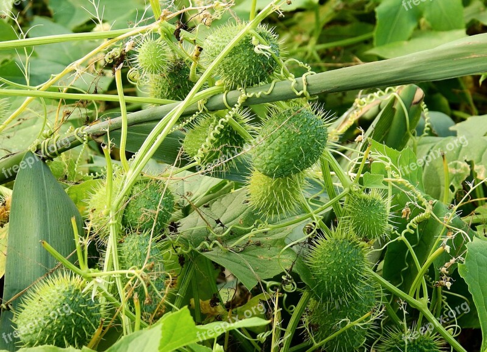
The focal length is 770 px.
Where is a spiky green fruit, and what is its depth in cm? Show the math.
Position in the image: (150, 274)
Opposite edges: (135, 234), (154, 317)
Size in the image = √((154 - 135)² + (317 - 234)²) = 85 px
Physical size ≈ 4.5 cm
Depth = focal length · physical size / size in the image = 770 · 4.5 / 85 = 40.8 cm
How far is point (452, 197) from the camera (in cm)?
56.9
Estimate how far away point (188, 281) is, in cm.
47.4
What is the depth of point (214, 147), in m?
0.447
